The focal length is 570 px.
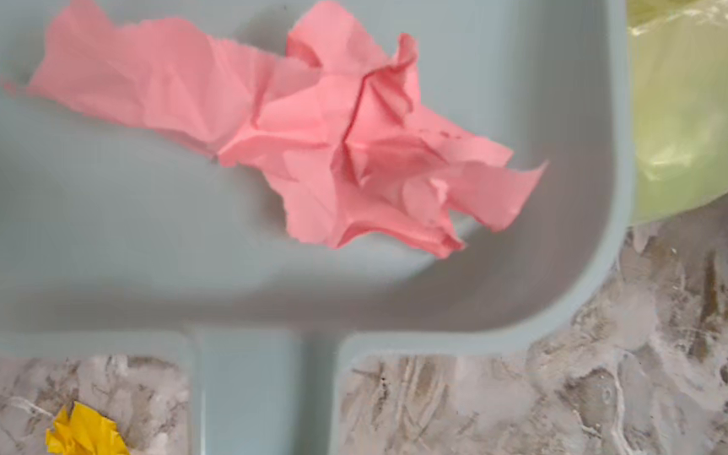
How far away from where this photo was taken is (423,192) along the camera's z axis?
0.117m

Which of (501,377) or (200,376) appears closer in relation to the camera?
(200,376)

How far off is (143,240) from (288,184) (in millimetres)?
29

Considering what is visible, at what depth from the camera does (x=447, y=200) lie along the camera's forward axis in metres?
0.118

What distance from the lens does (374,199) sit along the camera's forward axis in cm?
11.5

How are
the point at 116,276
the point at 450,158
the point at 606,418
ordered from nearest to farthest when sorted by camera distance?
the point at 116,276
the point at 450,158
the point at 606,418

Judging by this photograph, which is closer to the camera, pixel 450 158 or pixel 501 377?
pixel 450 158

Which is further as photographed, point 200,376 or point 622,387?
point 622,387

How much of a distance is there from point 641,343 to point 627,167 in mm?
333

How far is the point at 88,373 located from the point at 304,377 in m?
0.399

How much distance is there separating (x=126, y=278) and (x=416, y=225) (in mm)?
56

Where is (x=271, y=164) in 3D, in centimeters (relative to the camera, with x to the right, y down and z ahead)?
(-1.8, -1.1, 10.7)

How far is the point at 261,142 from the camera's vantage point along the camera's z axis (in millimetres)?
107

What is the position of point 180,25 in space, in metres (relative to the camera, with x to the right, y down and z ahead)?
(-0.035, -0.035, 0.103)

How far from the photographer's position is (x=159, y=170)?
0.333 feet

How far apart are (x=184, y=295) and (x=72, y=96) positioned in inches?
1.56

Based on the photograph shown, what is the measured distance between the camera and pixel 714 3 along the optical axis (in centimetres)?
16.5

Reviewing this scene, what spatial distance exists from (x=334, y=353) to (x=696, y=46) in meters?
0.139

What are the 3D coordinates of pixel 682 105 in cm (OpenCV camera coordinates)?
(8.8, -3.3, 18.8)

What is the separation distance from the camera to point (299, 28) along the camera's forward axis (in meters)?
0.109

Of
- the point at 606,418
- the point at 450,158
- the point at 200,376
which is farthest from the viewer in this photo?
the point at 606,418

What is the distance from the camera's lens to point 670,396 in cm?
39.1

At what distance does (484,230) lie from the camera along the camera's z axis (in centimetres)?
12.1
